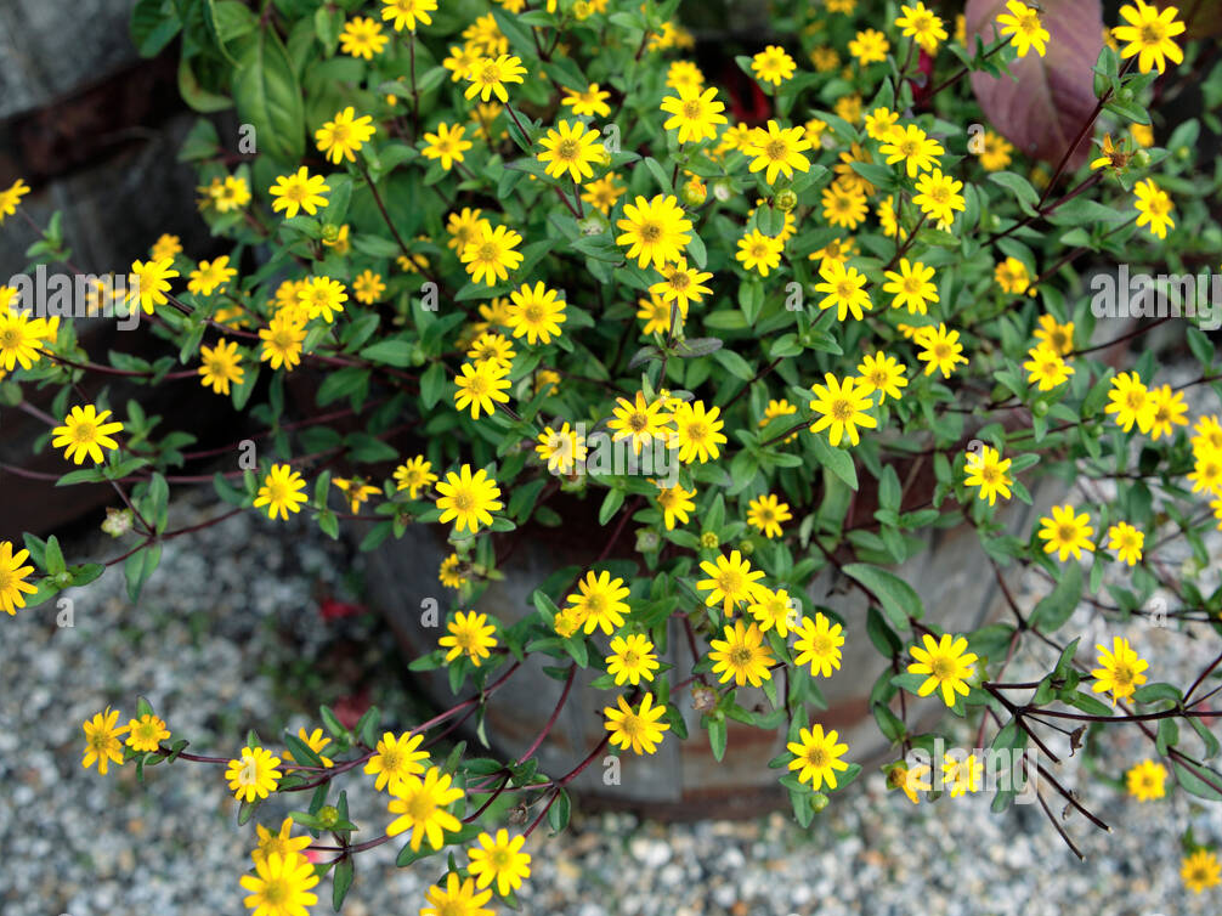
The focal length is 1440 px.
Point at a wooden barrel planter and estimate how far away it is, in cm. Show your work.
Pixel: (672, 758)
Edge pixels: (402, 650), (994, 616)
Apparent span = √((994 − 402)² + (650 − 616)²) = 593 px
True span ≈ 42.4 cm
Distance = focal length × true span / apparent span = 1440 × 42.4 / 593 = 103.0 cm
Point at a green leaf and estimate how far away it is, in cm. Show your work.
Pixel: (271, 99)
Edge pixels: (259, 35), (286, 159)
Apparent span = √((286 − 259)² + (159 − 35)²) = 127 px
True span ≈ 7.8 cm
Distance = focal length × true span / apparent span = 1440 × 7.8 / 127 = 88.4 cm
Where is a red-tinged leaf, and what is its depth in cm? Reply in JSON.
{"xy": [1030, 77], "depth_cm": 86.2}
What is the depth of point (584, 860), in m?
1.12
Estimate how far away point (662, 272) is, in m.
0.72
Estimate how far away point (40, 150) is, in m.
1.03
